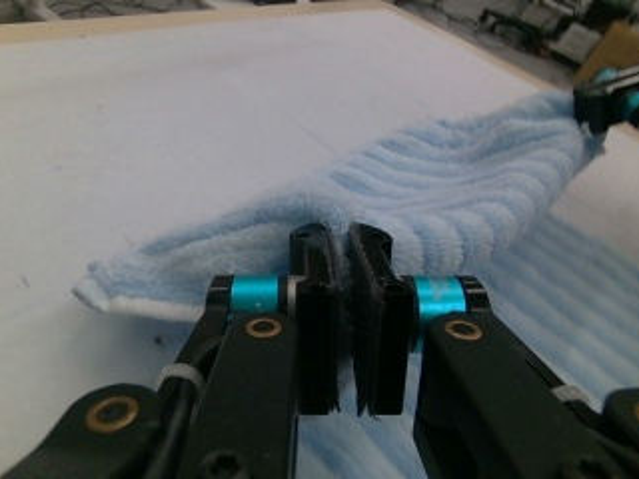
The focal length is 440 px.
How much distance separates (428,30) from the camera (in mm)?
539

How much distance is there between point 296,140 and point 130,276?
17.6cm

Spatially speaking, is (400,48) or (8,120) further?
(400,48)

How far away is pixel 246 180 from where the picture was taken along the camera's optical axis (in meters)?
0.239

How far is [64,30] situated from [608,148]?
0.471 m

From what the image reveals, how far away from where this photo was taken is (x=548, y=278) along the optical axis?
25.0cm

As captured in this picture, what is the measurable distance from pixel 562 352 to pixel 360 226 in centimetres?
16.0

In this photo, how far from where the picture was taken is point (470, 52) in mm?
516

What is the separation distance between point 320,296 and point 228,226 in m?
0.055

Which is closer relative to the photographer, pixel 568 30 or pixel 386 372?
pixel 386 372

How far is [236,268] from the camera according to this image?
119mm

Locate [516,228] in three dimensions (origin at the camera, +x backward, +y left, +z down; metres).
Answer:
(-0.171, -0.075, -0.004)

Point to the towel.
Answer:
(450, 188)

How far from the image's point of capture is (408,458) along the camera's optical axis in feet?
0.502

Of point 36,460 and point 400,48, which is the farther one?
point 400,48

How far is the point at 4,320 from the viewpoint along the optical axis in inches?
5.80

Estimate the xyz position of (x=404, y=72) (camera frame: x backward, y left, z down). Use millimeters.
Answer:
(-418, -80, -159)

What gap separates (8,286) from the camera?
15.6 centimetres
